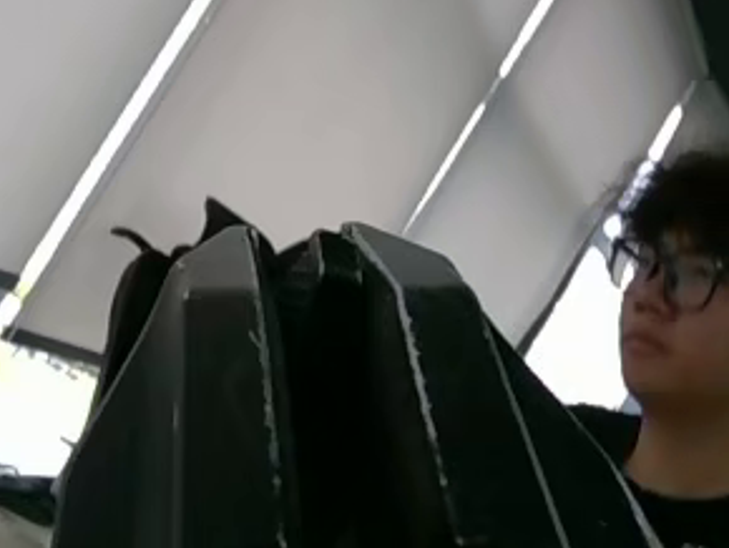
Looking through the camera, the point at (x=416, y=305) is about 77 millimetres away.
Seen from the camera, the point at (x=345, y=275) lies at a depth of 83 millimetres.
The estimated depth of the point at (x=725, y=378) from the camera is 897 millimetres.
Looking through the camera, the person at pixel (x=725, y=355) is about 892 millimetres away.
The depth of the point at (x=672, y=481) is 931 millimetres.
Taking the point at (x=348, y=255) as the reference, the point at (x=664, y=240) is farther away by 809 millimetres.
The camera sees the point at (x=84, y=169) at a depth of 1475 millimetres.
